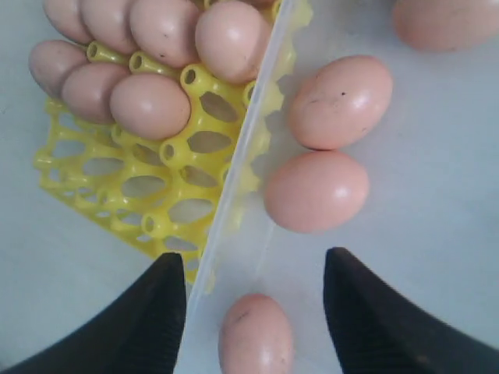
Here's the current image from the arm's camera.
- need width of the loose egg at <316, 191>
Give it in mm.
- 55 millimetres
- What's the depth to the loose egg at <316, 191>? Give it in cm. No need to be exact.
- 19 centimetres
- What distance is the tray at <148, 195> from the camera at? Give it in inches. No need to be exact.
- 11 inches
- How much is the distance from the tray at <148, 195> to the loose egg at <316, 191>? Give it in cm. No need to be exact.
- 14 centimetres
